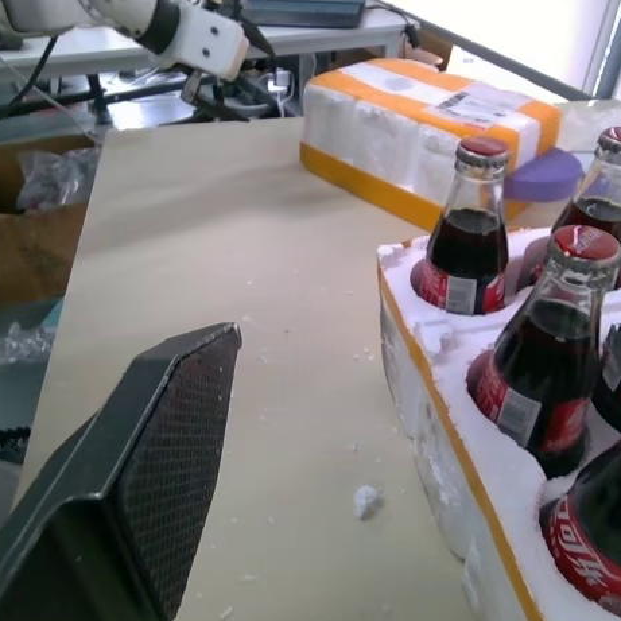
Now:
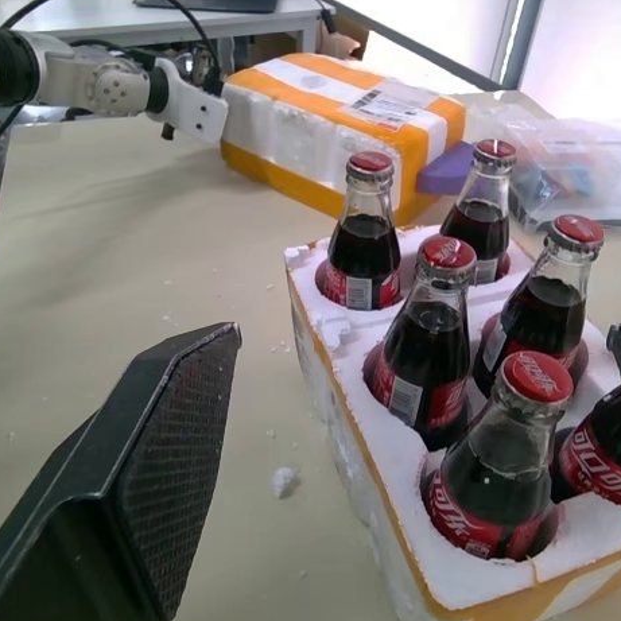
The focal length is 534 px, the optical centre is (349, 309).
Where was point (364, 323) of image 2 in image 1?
[467, 329]
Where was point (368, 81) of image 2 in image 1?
[455, 84]
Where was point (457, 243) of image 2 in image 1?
[596, 232]
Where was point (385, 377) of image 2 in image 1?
[495, 389]
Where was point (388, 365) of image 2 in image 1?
[500, 375]
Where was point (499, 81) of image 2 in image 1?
[592, 92]
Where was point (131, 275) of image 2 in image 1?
[212, 275]
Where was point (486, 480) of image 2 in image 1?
out of view
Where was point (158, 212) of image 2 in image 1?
[240, 213]
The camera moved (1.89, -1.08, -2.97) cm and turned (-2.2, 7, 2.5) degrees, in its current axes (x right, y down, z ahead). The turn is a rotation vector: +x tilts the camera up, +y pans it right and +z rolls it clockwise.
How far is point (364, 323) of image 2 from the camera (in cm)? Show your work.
Same point in image 1: (467, 329)
Lens distortion: small
With the camera's turn undone = (467, 329) rotated by (2.2, -7, -2.5) degrees = (400, 305)
Disparity in x = 400 - 364 = 36 px
Pixels from centre = 400 - 349 = 51 px
Depth = (focal length · move right - pixels from centre · move ahead) / disparity = (534 · 1.89 - 51 · (-2.97)) / 36 = (1009.26 - (-151.47)) / 36 = 1160.73 / 36 = 32.2 cm
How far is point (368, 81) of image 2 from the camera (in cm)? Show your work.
Same point in image 1: (455, 84)
Lens distortion: small
With the camera's turn undone = (455, 84) rotated by (2.2, -7, -2.5) degrees = (379, 60)
Disparity in y = 60 - 81 = -21 px
Pixels from centre = 60 - 309 = -249 px
Depth = (focal length · move down - pixels from centre · move ahead) / disparity = (534 · (-1.08) - (-249) · (-2.97)) / (-21) = (-576.72 - 739.53) / (-21) = -1316.25 / (-21) = 62.7 cm
